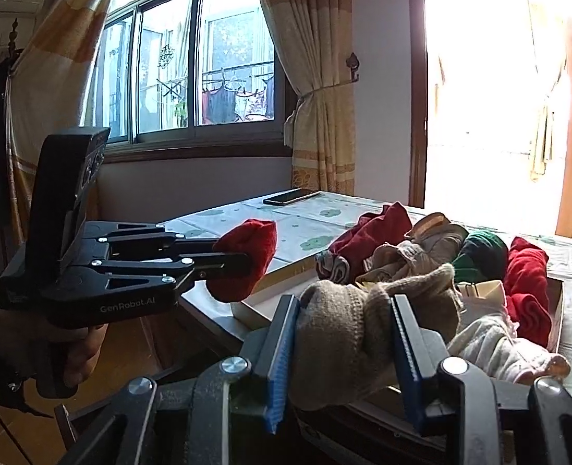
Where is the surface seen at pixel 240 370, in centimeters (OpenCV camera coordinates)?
(-1.3, 3.7, 8.0)

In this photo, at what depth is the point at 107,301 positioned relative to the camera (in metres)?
0.15

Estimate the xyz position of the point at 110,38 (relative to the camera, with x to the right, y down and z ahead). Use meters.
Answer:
(-1.358, -1.360, 1.770)

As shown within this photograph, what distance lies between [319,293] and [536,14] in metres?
3.23

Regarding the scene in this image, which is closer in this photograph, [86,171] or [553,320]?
[86,171]

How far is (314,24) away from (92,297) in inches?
52.25

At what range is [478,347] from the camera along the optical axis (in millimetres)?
168

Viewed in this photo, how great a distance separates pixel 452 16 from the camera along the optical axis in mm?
2000

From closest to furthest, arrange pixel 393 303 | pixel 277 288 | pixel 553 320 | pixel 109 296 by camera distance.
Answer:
pixel 393 303 → pixel 109 296 → pixel 553 320 → pixel 277 288

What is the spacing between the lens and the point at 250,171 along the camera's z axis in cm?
146.2

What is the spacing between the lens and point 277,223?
0.65 m

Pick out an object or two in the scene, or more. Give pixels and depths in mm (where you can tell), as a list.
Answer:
- striped curtain [301, 19]: 1110 mm
- dark phone [291, 196]: 866 mm
- beige garment [374, 332]: 106 mm
- shallow cardboard tray [555, 316]
- red garment [260, 241]: 233 mm
- window [191, 60]

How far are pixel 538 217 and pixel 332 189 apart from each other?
2.24 m

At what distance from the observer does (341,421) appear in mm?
206

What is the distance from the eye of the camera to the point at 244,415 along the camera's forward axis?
0.07 m

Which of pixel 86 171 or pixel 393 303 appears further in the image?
pixel 86 171

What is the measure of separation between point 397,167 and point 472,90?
1758 mm

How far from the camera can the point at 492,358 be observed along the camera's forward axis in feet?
0.50
